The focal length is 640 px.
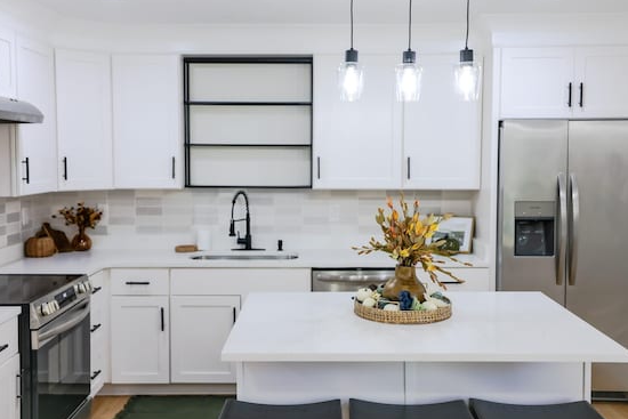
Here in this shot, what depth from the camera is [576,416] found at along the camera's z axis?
7.07 feet

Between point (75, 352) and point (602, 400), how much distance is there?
3.17 metres

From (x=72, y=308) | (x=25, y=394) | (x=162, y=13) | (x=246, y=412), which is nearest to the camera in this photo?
(x=246, y=412)

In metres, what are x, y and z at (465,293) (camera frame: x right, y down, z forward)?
(0.73, 0.41, 3.11)

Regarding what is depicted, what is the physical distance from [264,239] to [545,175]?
77.5 inches

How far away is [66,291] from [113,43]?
5.99 ft

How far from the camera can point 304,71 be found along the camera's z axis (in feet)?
14.7

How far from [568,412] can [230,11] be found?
2834 millimetres

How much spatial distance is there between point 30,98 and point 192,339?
1.75m

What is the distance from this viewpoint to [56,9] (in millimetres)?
3775

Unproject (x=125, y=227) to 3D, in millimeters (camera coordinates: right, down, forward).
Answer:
(-1374, 133, 4610)

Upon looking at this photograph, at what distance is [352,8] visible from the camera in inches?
137

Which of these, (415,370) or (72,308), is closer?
(415,370)

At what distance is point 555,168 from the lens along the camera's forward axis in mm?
3916

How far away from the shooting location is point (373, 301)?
103 inches

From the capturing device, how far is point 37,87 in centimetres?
372

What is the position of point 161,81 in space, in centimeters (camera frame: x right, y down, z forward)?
(-102, -85, 422)

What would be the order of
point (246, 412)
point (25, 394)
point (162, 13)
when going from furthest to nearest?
1. point (162, 13)
2. point (25, 394)
3. point (246, 412)

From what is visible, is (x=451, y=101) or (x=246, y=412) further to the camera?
(x=451, y=101)

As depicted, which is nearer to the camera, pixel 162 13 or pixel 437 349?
pixel 437 349

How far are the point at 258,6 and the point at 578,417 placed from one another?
2691mm

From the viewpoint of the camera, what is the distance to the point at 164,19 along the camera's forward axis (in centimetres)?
403

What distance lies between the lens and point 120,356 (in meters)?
4.04
